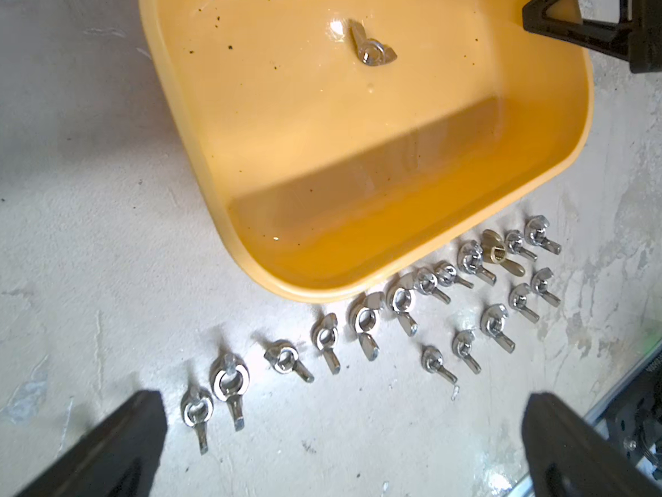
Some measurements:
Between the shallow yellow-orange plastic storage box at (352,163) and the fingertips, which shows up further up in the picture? the shallow yellow-orange plastic storage box at (352,163)
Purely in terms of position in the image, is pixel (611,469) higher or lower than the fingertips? lower
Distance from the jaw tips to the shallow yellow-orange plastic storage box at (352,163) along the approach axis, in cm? about 16.1 centimetres
